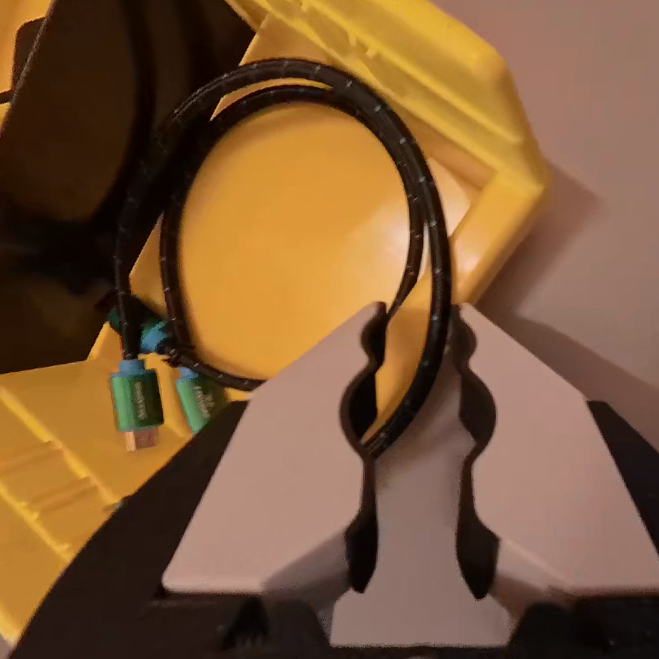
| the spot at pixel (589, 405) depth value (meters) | 0.086 |
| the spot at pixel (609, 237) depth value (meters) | 0.168 |
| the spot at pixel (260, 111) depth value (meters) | 0.231 |
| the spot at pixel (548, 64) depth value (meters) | 0.176 |
